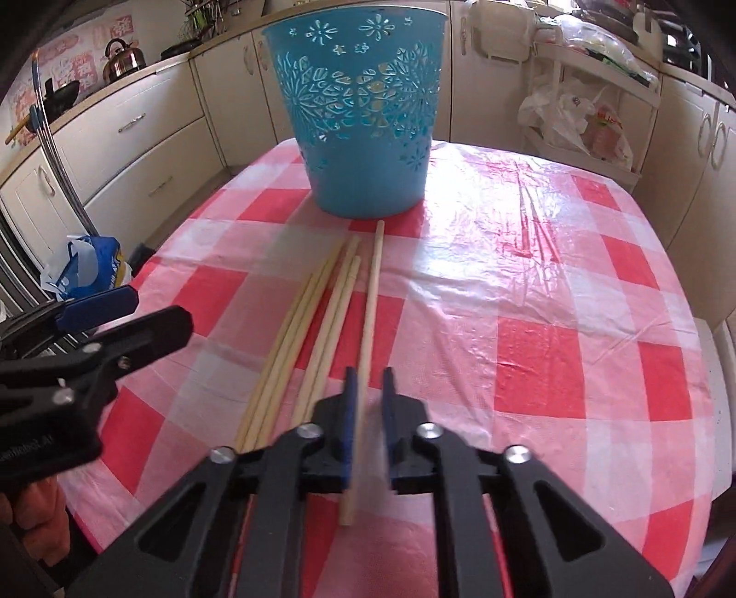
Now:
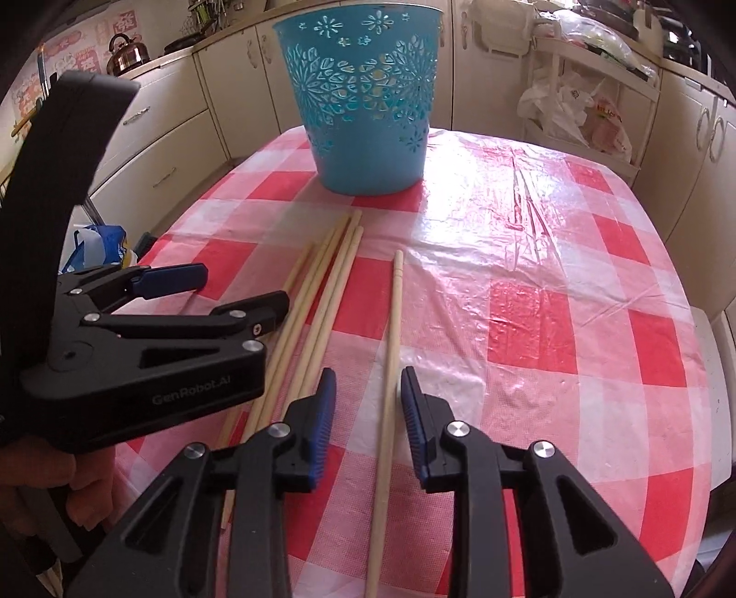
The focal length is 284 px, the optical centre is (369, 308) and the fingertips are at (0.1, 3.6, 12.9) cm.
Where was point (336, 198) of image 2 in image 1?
[332, 220]
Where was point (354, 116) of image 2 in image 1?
[350, 133]
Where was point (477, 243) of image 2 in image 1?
[483, 273]
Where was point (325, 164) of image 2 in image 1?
[319, 184]
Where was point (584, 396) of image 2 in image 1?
[592, 441]
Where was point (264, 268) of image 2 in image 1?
[256, 302]
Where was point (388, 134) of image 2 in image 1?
[388, 152]
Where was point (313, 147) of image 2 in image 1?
[306, 165]
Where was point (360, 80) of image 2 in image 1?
[358, 93]
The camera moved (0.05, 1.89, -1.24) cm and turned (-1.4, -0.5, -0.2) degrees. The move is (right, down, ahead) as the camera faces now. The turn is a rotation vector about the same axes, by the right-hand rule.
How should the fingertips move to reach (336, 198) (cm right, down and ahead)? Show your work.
In image 1: (332, 220)
Lens distortion: too large to triangulate
Depth by eye: about 22.7 cm
Right of the camera: about -2.8 cm
Down from the camera: about -9.4 cm
Offset = (right, down, depth) - fingertips = (-2.8, -9.4, 22.7) - (0.1, 3.6, 12.9) = (-2.9, -13.0, 9.8) cm
Between the fingers? no
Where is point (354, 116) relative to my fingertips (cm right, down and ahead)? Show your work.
In image 1: (350, 133)
Lens distortion: too large to triangulate
Depth by eye: about 16.2 cm
Right of the camera: about -1.1 cm
Down from the camera: about -13.1 cm
Offset = (right, down, depth) - fingertips = (-1.1, -13.1, 16.2) - (0.1, 3.6, 12.9) = (-1.2, -16.7, 3.3) cm
Between the fingers? no
